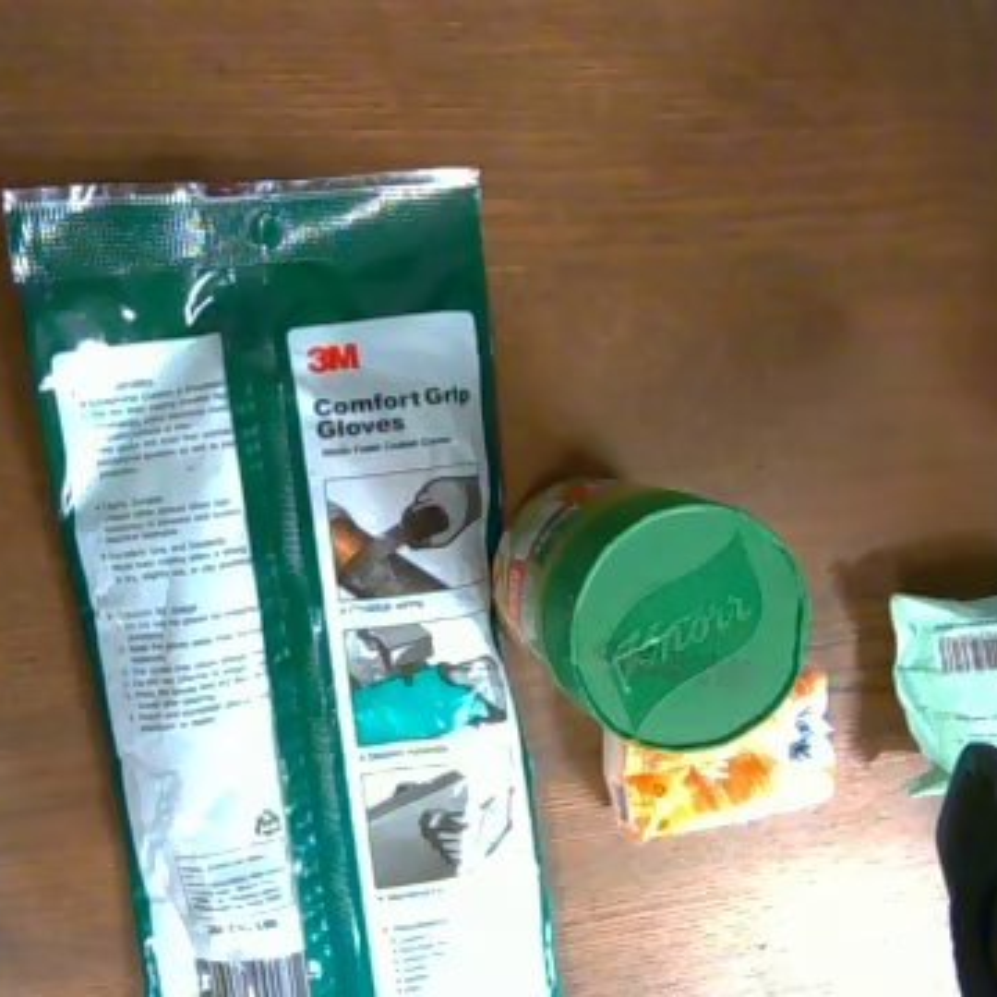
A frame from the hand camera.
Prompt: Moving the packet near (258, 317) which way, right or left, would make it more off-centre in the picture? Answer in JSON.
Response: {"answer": "left"}

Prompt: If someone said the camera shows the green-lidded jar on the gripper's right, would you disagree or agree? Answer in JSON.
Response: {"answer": "agree"}

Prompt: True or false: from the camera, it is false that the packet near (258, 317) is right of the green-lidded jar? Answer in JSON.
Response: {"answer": "true"}

